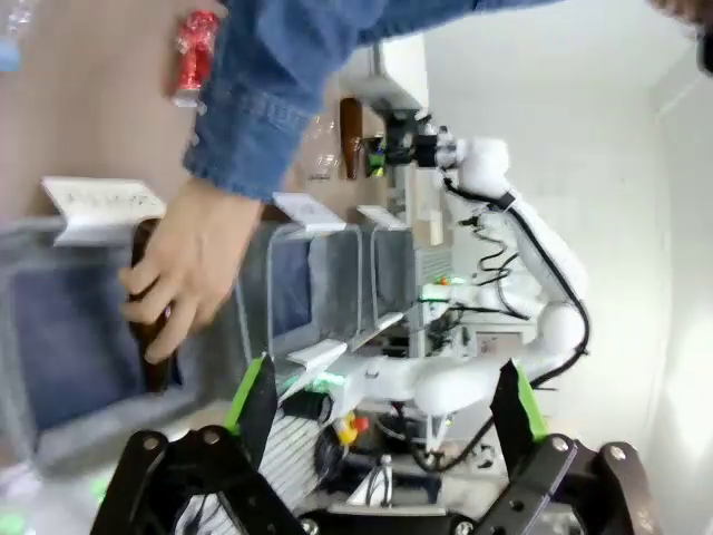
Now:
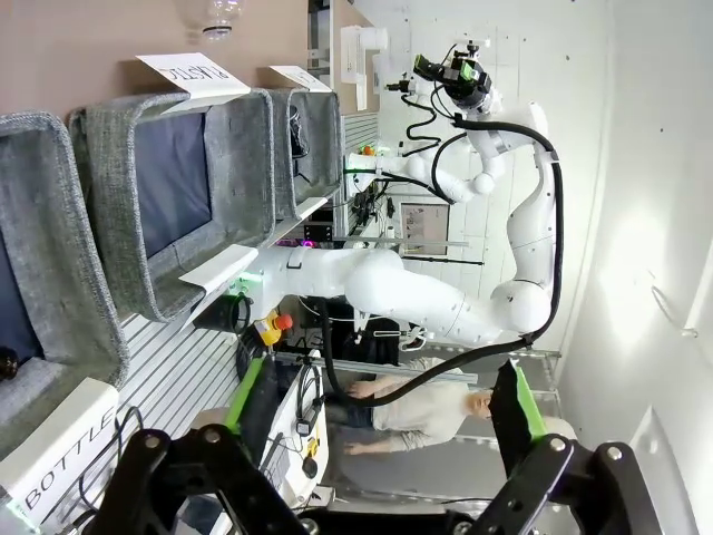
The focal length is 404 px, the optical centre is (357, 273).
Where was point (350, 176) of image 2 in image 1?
[426, 305]
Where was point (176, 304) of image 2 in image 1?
[284, 373]
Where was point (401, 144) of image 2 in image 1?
[474, 275]
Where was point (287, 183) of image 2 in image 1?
[371, 299]
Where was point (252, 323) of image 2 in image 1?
[332, 421]
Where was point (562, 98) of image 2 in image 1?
[623, 219]
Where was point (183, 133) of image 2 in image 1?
[293, 255]
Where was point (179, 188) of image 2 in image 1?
[289, 295]
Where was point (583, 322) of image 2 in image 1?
[653, 440]
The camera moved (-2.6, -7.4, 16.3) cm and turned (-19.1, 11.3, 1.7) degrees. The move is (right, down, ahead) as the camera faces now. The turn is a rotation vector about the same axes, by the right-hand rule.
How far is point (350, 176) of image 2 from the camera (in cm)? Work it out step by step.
Match in image 1: (426, 305)
Lens distortion: small
Corrected for the turn = (426, 305) rotated by (19.1, -11.3, -1.7) degrees = (345, 167)
Parallax in y = 167 - 176 = -9 px, too small to triangulate
Depth by eye ≈ 190.8 cm
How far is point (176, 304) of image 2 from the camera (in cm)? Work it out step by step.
Match in image 1: (284, 373)
Lens distortion: too large to triangulate
Depth by eye ≈ 41.0 cm
